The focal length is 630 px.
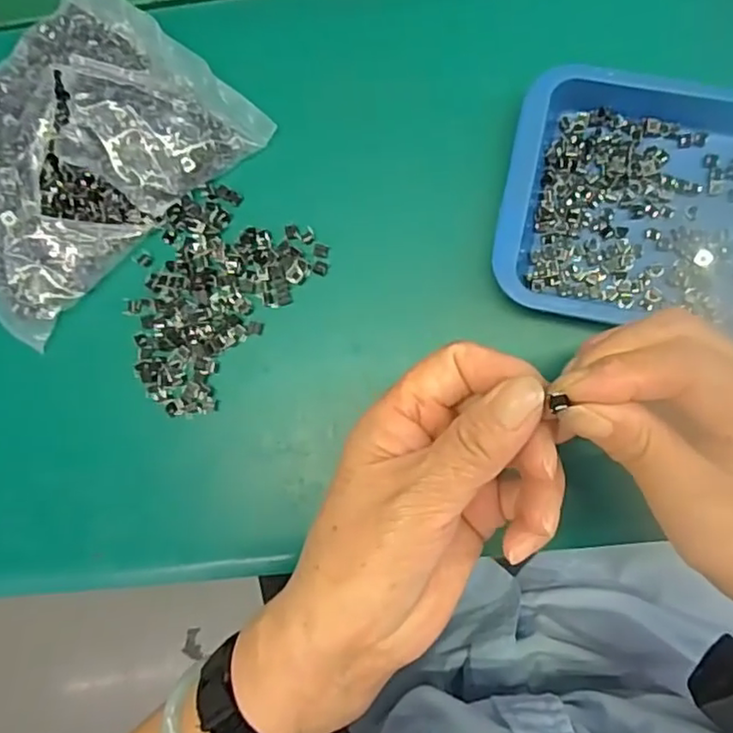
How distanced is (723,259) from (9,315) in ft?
1.169

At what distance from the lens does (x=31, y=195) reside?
13.16 inches

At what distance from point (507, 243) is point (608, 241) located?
0.052 m

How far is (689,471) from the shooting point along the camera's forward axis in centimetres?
19.8

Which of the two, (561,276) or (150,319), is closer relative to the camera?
(561,276)

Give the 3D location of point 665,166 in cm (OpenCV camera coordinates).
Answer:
(14.6, -9.7, 29.4)

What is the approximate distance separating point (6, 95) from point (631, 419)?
336 mm

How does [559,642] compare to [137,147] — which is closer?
[137,147]

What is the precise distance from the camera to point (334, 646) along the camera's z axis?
8.35 inches

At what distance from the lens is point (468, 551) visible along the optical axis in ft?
0.801

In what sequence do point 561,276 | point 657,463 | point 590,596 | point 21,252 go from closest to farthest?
1. point 657,463
2. point 561,276
3. point 21,252
4. point 590,596

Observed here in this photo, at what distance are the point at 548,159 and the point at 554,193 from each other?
0.057ft

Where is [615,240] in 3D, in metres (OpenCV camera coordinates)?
(0.121, -0.061, 0.295)

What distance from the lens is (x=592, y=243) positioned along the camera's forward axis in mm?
297

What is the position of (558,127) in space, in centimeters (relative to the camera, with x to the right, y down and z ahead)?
(9.7, -11.9, 30.8)

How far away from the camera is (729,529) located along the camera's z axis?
0.202 m

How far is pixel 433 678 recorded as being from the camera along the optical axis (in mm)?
366

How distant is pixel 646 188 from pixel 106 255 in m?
0.274

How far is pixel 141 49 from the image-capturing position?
34.4cm

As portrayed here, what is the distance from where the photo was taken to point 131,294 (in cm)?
34.2

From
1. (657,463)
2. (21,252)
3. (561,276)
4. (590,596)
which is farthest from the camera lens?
(590,596)

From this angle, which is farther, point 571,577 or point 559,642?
point 571,577

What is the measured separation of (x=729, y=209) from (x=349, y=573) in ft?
0.798
